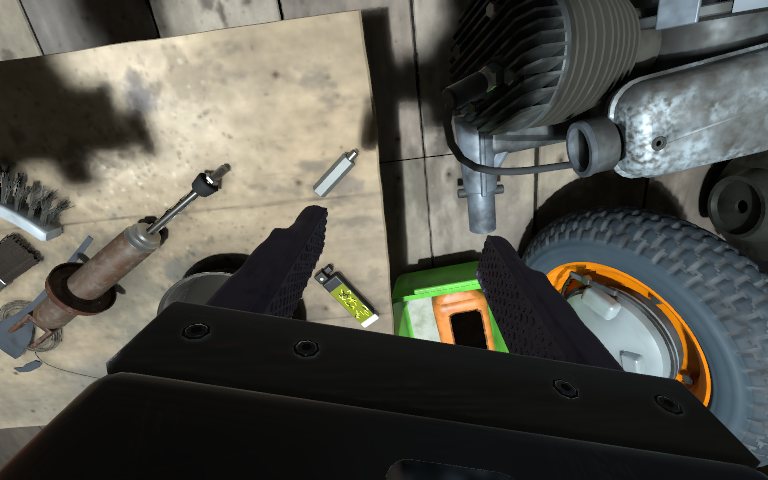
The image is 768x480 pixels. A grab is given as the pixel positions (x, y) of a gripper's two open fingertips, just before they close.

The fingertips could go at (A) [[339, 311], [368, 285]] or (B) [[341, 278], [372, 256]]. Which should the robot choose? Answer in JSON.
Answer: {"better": "A", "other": "finger_hits_object"}

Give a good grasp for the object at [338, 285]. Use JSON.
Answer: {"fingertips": [[333, 304], [362, 282]]}

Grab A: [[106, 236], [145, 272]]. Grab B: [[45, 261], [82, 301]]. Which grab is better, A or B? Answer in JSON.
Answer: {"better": "A", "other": "slips"}

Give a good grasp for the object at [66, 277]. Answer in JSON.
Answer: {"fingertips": [[139, 209], [174, 250]]}

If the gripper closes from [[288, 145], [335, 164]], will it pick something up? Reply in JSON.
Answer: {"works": false, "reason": "finger_hits_object"}

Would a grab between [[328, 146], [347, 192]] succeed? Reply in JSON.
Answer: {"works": true}

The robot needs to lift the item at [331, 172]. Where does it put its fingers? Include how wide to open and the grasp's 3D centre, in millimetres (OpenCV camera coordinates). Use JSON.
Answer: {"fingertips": [[323, 157], [351, 184]], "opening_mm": 37, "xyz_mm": [-46, -68, 351]}

